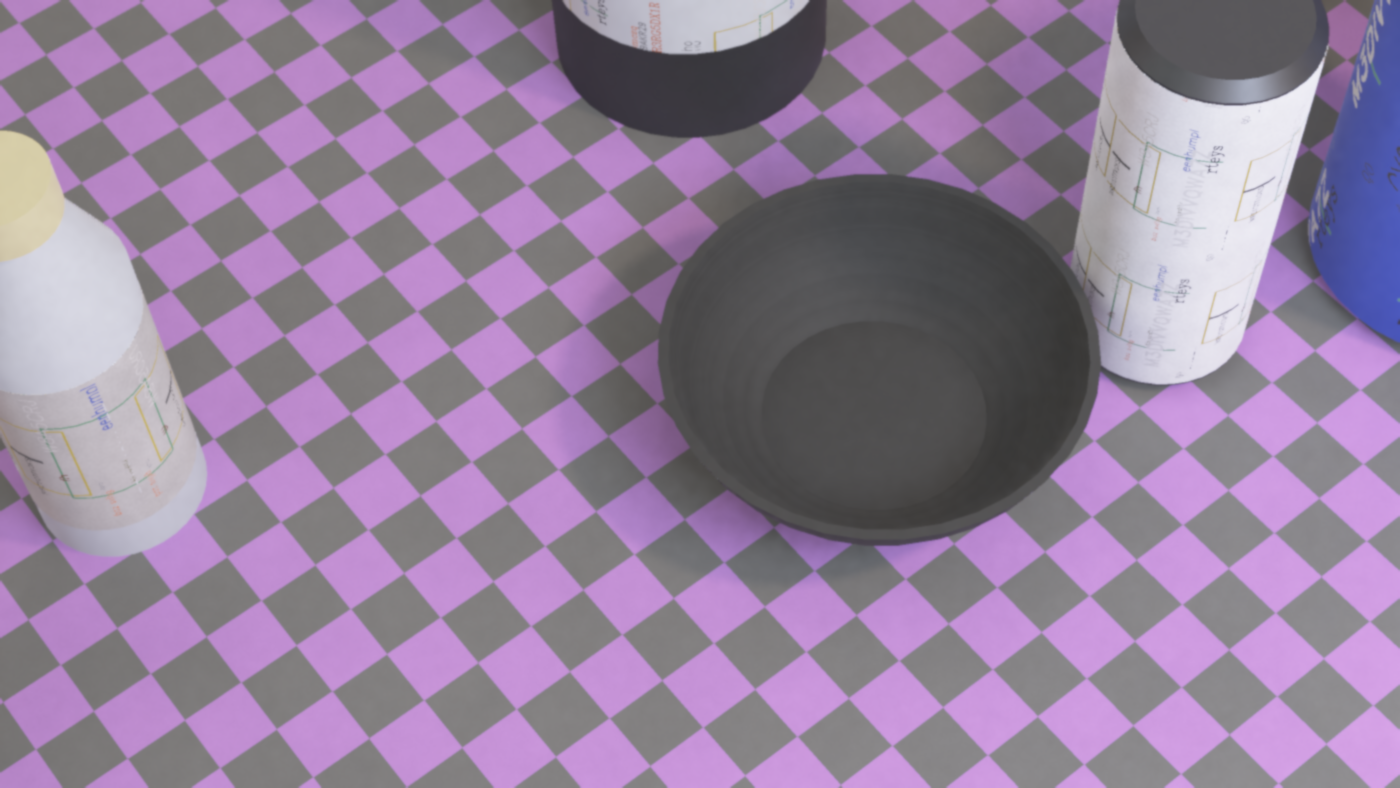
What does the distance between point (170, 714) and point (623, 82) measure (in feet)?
0.777

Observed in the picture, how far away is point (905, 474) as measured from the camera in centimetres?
67.3

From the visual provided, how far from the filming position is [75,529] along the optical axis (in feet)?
2.160

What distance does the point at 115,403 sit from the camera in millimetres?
614

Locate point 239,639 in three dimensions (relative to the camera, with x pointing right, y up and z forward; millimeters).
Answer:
(-127, -68, 654)

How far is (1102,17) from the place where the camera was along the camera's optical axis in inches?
30.34

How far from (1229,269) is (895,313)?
10.4cm

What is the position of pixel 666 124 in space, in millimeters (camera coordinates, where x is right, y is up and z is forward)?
(-11, 85, 743)

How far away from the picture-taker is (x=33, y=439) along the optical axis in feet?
2.028

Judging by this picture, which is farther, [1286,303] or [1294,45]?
[1286,303]

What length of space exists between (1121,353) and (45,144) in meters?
0.344

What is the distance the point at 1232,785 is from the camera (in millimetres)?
623

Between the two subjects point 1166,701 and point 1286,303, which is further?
point 1286,303

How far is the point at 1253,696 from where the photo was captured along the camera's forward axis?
2.089 feet

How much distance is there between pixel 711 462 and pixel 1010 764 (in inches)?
4.44

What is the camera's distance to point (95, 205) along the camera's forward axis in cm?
73.8

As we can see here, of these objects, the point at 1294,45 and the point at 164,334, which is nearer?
the point at 1294,45
